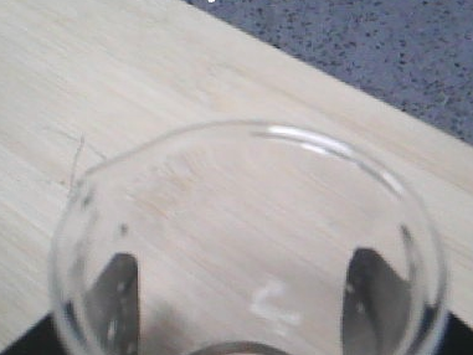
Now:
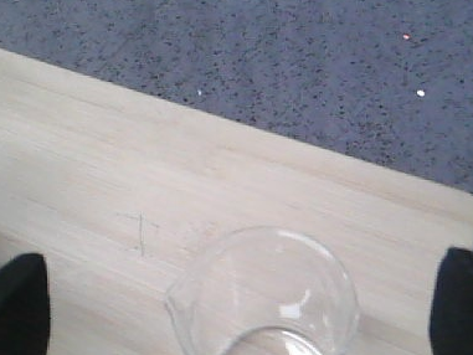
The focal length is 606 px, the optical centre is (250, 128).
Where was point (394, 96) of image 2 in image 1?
out of view
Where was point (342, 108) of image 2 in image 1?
[402, 56]
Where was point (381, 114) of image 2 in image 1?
[457, 75]
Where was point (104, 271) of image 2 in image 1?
[4, 207]
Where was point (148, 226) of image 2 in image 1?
[90, 154]
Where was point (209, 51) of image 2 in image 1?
out of view
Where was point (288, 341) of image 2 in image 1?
out of view
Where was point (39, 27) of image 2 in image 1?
out of view
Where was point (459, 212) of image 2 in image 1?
out of view
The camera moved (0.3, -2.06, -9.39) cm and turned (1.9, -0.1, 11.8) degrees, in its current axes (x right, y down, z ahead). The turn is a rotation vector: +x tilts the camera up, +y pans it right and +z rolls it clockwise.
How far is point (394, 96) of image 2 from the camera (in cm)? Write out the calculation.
Same point in image 1: out of view, so can't triangulate
Depth by eye ≈ 33.3 cm
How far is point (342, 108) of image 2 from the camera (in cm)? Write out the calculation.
Same point in image 1: (402, 56)
Lens distortion: small
With the camera's turn undone = (402, 56) rotated by (-1.9, 0.1, -11.8) degrees = (387, 47)
Disparity in y = 47 − 108 = -61 px
Pixels from centre = 47 − 128 = -81 px
Depth = (focal length × move down − pixels from centre × move ahead) ÷ disparity = (606 × (-2.06) − (-81) × (-9.39)) ÷ (-61) = (-1248.36 − 760.59) ÷ (-61) = -2008.95 ÷ (-61) = 32.9 cm
